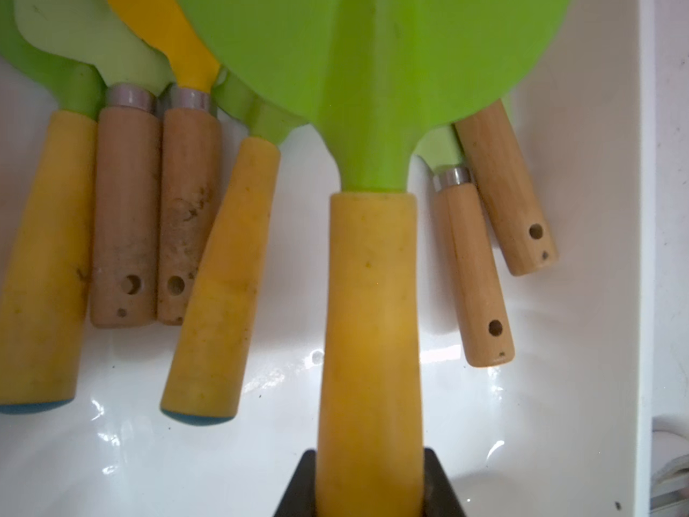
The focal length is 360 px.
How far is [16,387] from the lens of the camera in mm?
121

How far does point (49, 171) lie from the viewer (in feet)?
0.457

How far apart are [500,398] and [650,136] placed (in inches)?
5.25

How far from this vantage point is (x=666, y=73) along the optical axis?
20.1 cm

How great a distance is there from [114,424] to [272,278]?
9.3 centimetres

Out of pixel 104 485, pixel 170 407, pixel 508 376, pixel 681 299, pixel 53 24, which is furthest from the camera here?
pixel 681 299

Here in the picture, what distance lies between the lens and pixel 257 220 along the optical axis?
0.142 m

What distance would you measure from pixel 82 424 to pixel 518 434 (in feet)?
0.687

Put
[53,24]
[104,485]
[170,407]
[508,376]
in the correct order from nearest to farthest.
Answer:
[170,407] → [53,24] → [104,485] → [508,376]

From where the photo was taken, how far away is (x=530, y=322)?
0.578ft

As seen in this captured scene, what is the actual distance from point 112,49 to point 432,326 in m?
0.179

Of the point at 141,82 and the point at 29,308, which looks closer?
the point at 29,308

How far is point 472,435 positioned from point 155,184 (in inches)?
7.57

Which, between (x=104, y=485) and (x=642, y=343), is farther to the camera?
(x=104, y=485)

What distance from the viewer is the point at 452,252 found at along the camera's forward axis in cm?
16.5

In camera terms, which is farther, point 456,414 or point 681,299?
point 681,299

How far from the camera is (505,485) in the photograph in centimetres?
18.5

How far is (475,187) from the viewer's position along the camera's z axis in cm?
16.6

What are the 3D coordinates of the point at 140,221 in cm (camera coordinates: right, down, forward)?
(-7.7, -1.3, 14.1)

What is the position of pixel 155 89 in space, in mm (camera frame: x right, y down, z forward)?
(-77, -65, 154)

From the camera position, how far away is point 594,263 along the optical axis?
14.3cm

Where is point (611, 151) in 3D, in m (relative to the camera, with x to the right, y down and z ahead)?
(0.102, -0.038, 0.133)

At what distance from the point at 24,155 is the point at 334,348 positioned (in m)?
0.163
